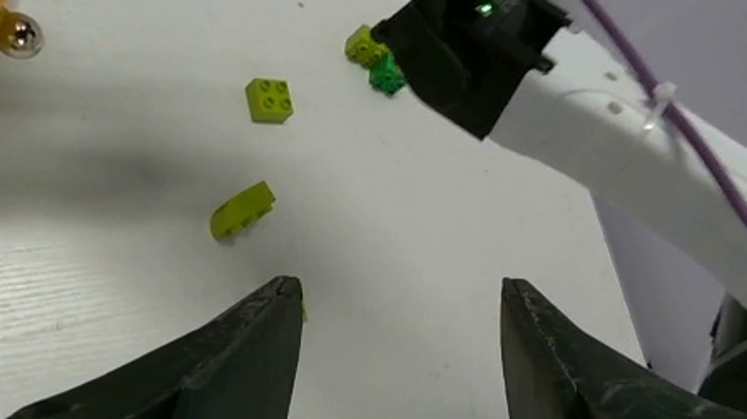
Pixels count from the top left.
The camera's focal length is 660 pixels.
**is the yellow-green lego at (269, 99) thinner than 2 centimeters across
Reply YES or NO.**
NO

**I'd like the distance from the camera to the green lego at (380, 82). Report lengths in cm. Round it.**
67 centimeters

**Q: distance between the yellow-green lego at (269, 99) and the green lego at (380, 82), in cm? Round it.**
14 centimeters

